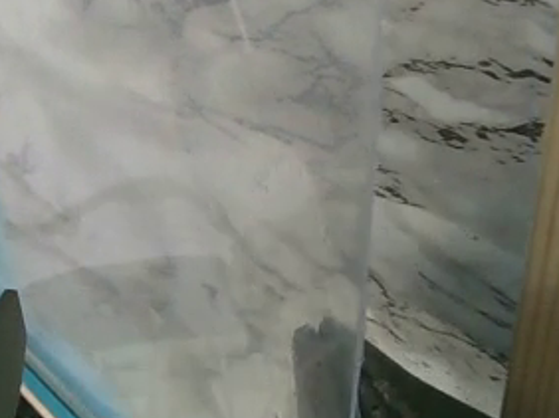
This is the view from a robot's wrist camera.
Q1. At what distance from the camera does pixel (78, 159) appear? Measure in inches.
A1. I'd estimate 9.5 inches.

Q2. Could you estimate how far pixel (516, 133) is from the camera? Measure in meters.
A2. It's 0.118 meters away.

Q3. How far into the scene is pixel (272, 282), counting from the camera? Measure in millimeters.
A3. Around 189 millimeters.

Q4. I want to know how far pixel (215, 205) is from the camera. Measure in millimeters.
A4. Somewhere near 192 millimeters.

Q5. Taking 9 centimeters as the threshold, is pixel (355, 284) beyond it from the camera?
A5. Yes

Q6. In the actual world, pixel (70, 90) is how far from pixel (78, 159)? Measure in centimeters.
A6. Somewhere around 2.7 centimeters.

